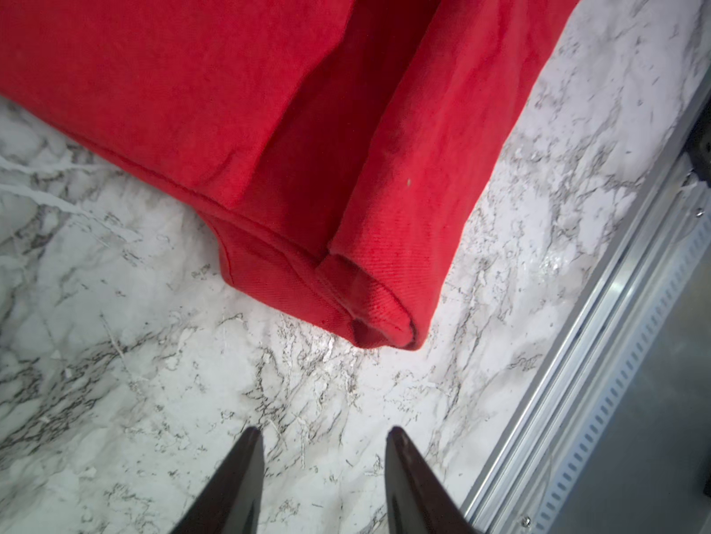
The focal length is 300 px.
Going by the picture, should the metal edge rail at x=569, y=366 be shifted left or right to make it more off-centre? Right
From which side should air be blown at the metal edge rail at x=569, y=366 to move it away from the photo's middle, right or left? Left
